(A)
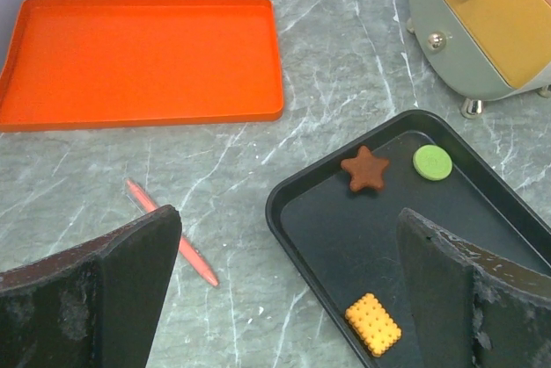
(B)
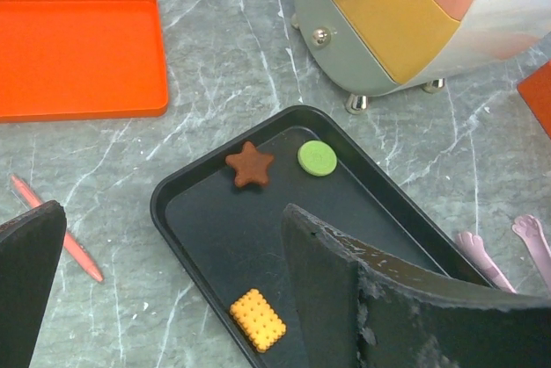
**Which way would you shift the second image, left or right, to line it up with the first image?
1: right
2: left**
1

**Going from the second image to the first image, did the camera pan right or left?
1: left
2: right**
1

